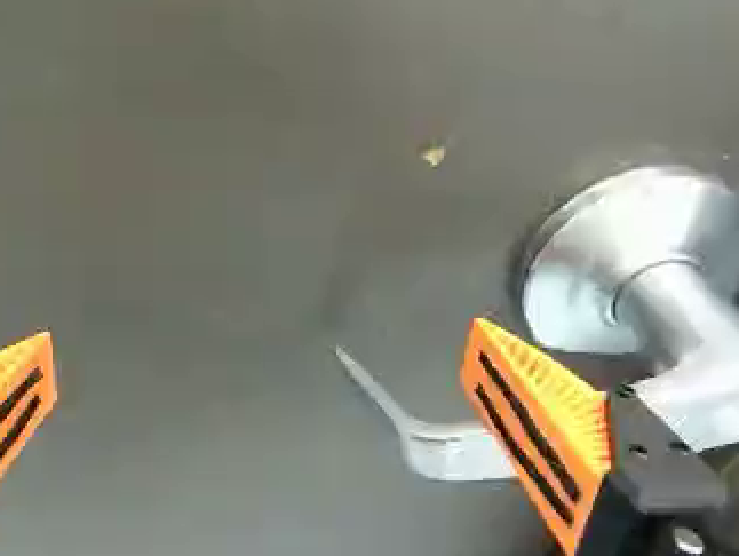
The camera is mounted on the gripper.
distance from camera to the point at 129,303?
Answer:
19.3 cm
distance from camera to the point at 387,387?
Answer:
24.5 cm
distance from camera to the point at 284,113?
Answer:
16.9 cm
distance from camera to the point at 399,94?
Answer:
17.5 cm
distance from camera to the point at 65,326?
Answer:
19.2 cm
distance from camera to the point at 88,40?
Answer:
14.2 cm
